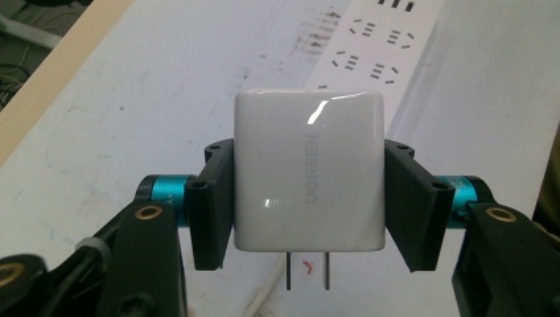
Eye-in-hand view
Q1. would the white UGREEN charger at pixel [309, 193] be more than 30 millimetres across
True or false?
A1. true

Q2. need distance the slotted white power strip at pixel [370, 60] to the white UGREEN charger at pixel [309, 193]
(in millimetres) No need to be exact.
A2. 219 millimetres

Q3. Need depth of the white UGREEN charger at pixel [309, 193] from the camera. (in millimetres) No need to be exact.
A3. 94 millimetres

